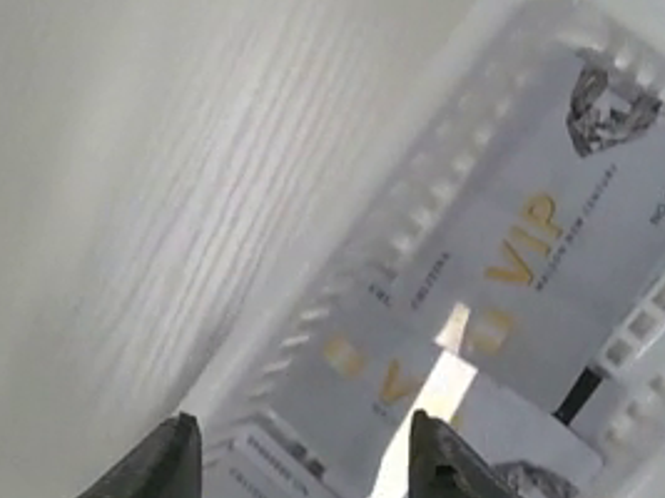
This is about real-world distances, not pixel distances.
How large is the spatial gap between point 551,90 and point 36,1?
0.178 metres

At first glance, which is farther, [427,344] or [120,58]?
[120,58]

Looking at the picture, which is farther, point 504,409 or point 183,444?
point 504,409

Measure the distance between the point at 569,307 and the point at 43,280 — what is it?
18.1cm

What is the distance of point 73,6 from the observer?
0.327m

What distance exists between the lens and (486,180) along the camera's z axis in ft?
0.883

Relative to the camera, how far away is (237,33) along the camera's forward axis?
0.304 m

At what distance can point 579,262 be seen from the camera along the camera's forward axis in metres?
0.262

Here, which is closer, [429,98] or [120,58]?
[429,98]

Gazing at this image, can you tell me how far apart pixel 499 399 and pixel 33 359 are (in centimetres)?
16.8

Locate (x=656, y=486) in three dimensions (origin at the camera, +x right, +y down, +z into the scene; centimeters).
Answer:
(8.8, 6.4, 26.1)

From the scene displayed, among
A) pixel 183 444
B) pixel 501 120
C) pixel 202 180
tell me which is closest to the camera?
pixel 183 444

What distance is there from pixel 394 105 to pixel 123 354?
125 mm

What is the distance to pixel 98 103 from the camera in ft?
1.068

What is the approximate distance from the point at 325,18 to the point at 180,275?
3.66 inches

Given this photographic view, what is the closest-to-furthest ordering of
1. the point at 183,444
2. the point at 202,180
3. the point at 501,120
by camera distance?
the point at 183,444, the point at 501,120, the point at 202,180

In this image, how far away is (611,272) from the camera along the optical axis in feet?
0.852

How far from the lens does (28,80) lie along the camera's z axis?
0.336m

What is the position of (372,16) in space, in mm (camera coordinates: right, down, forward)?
(12, -67, 286)

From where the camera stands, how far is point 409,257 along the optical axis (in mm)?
278

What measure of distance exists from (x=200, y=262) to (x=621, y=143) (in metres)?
0.135

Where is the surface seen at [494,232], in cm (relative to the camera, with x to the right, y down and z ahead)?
(4.4, -0.4, 26.9)

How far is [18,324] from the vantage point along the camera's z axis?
0.345 meters
